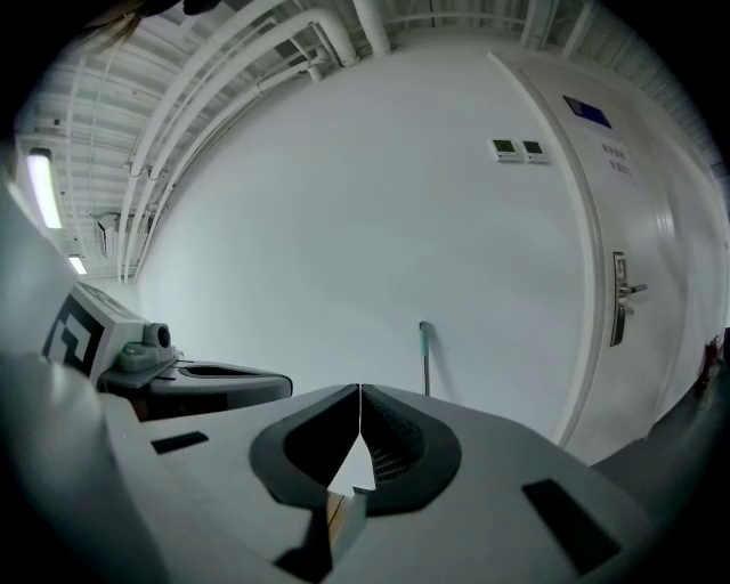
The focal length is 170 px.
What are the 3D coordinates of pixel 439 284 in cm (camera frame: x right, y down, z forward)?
(21.0, -2.4, 45.9)

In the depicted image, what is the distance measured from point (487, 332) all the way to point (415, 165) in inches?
21.11

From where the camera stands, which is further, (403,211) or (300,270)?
(300,270)

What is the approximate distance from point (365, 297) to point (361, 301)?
0.068 feet

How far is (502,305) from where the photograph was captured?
1.340 feet

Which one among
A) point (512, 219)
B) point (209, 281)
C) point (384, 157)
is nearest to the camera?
point (512, 219)

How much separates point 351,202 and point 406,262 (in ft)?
0.85

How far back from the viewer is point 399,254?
1.589 feet

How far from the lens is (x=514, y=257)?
1.266 ft

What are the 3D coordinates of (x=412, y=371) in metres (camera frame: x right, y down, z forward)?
(0.148, 0.243, 0.499)

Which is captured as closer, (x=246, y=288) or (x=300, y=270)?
(x=300, y=270)

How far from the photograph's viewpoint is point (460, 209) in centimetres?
42.0

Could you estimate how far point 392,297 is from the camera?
19.72 inches

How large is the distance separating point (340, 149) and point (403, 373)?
0.79 metres

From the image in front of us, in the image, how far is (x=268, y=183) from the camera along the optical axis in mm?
607

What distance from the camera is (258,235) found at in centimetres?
64.0

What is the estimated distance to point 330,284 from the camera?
0.56m

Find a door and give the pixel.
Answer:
(638, 285)
